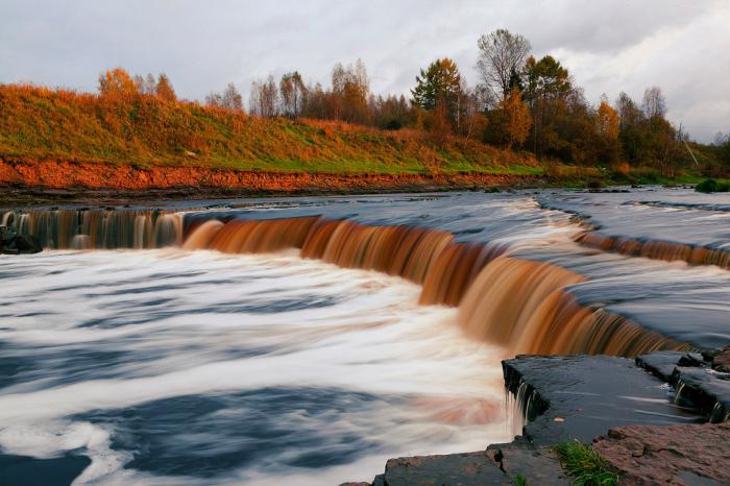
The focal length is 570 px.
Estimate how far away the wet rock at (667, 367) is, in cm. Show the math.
Edge pixels: (635, 359), (701, 359)
Real size ≈ 38.1 cm
Apparent size = 701 - 635 = 66 px
Depth = focal length * real size / apparent size = 570 * 38.1 / 66 = 329.0 cm
